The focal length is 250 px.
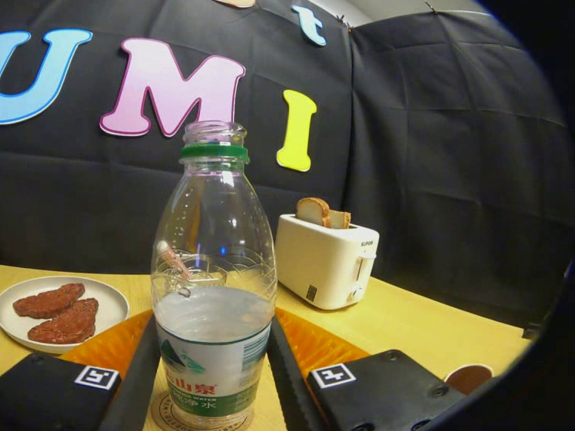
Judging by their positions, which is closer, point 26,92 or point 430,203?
point 26,92

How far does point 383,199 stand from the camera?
3.373 feet

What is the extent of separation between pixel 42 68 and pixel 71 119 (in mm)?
171

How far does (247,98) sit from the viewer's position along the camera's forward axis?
2.083ft

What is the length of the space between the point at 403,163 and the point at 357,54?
0.724 meters

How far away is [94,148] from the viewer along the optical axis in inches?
14.72

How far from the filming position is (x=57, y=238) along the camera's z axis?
13.42 inches

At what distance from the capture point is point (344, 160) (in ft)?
3.383

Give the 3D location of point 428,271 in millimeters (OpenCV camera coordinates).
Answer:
(584, 250, 877)

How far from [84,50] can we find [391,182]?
1.147m

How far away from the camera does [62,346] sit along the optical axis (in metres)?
0.144

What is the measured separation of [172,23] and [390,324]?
927mm

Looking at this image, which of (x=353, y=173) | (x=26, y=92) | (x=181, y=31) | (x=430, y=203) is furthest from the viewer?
(x=353, y=173)

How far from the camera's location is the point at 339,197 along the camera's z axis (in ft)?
3.401

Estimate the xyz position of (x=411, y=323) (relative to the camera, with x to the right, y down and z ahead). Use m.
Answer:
(0.251, 0.227, 0.394)

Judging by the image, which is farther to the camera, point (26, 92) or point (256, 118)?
point (256, 118)

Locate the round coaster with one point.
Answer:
(173, 424)

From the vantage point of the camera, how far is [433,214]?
0.890 m
